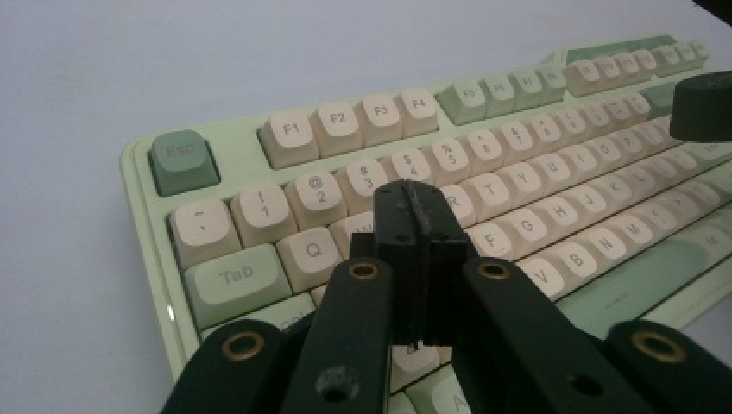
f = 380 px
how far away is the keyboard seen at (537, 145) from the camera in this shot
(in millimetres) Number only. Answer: 169
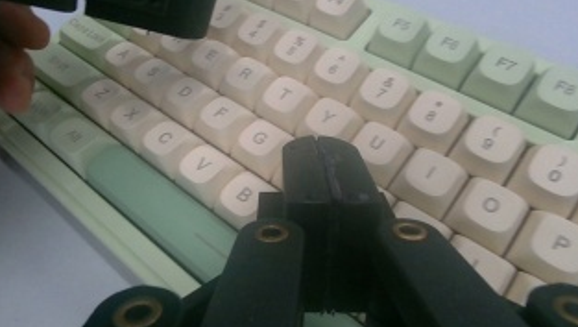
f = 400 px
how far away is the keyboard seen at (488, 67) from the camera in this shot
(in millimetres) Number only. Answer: 131
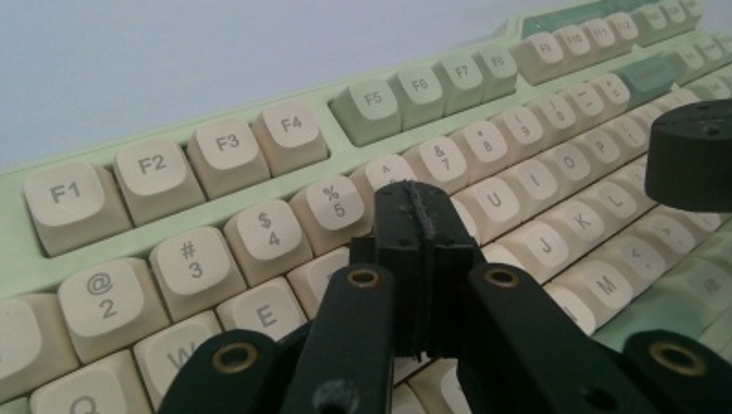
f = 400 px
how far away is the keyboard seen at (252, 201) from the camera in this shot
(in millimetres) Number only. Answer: 109
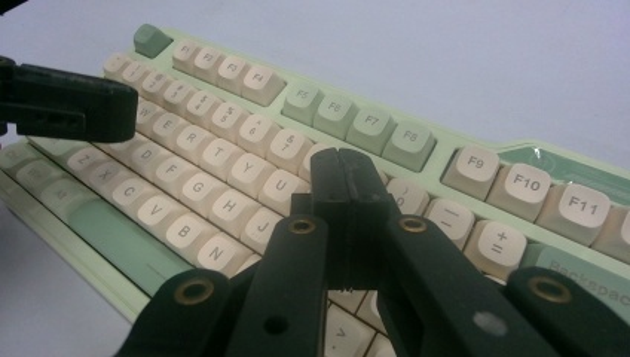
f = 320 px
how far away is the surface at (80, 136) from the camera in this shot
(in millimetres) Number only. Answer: 128
